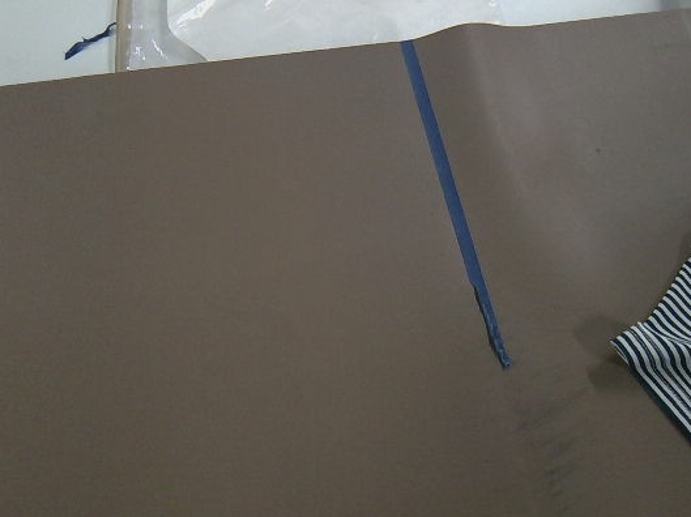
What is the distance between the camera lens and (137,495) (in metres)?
0.34

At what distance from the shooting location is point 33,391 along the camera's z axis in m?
0.36

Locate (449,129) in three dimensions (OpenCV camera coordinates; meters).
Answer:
(0.076, -0.093, 0.438)

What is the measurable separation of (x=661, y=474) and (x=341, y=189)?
0.27 meters

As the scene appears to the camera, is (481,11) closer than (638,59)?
No

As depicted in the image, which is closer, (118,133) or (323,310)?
(323,310)

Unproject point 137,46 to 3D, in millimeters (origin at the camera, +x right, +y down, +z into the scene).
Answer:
(-185, -189, 547)

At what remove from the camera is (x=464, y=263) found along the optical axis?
0.41m

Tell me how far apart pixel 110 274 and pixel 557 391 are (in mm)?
290

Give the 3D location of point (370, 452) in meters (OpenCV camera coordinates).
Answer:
(0.015, 0.115, 0.361)

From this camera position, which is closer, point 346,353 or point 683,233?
point 346,353

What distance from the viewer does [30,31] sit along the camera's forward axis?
21.45 inches

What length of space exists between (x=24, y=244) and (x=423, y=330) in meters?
0.26

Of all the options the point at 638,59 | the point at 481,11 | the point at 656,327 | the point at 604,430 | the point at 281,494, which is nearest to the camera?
the point at 281,494

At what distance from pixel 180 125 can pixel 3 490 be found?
0.24m

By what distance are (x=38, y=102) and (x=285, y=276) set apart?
0.680 feet

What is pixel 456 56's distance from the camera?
18.06 inches

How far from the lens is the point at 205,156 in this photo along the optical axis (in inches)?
16.34

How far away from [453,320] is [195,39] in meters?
0.35

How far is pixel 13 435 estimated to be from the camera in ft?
1.15

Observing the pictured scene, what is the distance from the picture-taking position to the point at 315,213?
408mm

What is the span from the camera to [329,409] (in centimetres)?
36.8

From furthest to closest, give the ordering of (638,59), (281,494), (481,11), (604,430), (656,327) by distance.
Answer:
(481,11)
(638,59)
(656,327)
(604,430)
(281,494)
